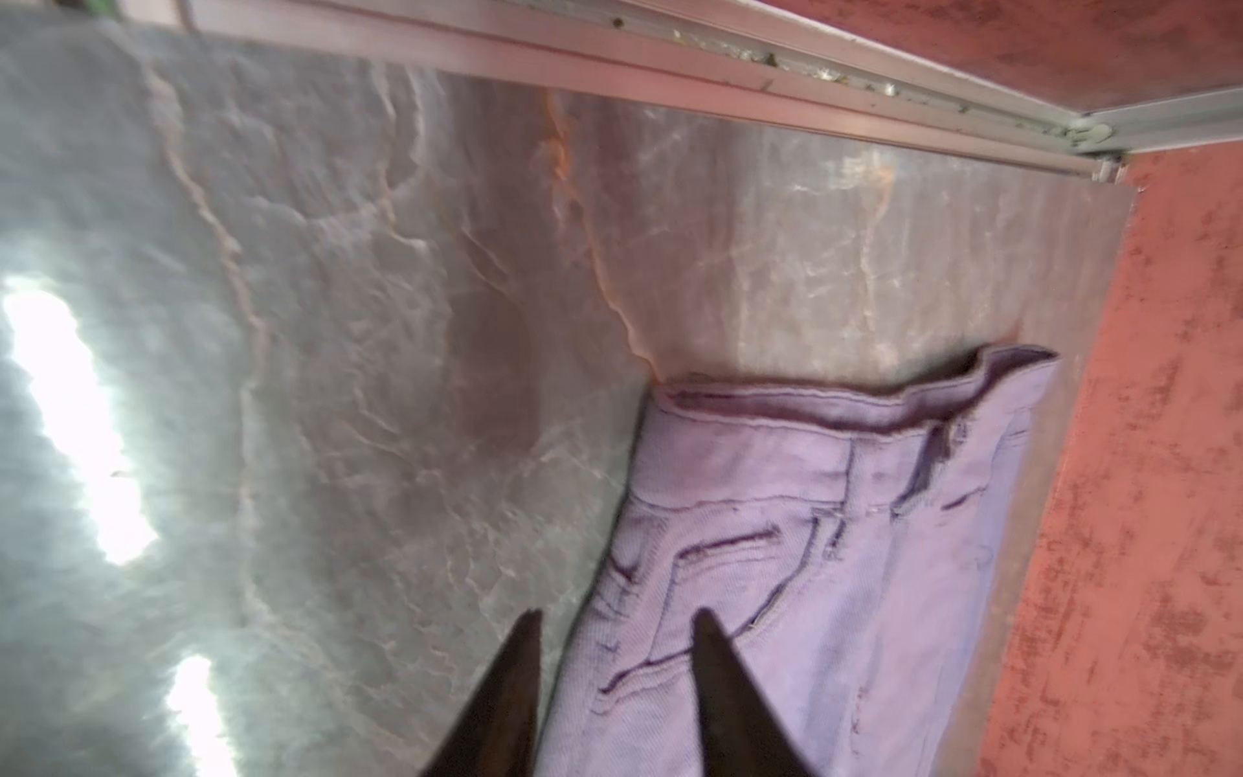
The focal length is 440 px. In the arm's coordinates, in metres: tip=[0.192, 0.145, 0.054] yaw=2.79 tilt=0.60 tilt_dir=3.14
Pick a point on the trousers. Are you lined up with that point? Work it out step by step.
Trousers: at (813, 511)
Spot straight below the gripper: (538, 529)
Gap right in the image ≈ 0.117 m
Gap up in the image ≈ -0.024 m (measured parallel to the ground, though from here the point appears above the landing spot)
Image right, in the arm's axes = (cos(yaw), sin(yaw)) = (cos(2.79), sin(2.79)) = (-0.939, 0.344)
Image up, in the arm's axes = (-sin(yaw), cos(yaw)) = (-0.344, -0.939)
Move = gap right × image right + gap up × image up = 0.117 × (-0.939, 0.344) + (-0.024) × (-0.344, -0.939) = (-0.102, 0.063) m
New position = tip + move = (0.192, 0.145) + (-0.102, 0.063) = (0.090, 0.208) m
Length of the move = √((-0.102)² + 0.063²) = 0.120 m
Lined up (within 0.02 m)? 0.120 ≥ 0.02, so no
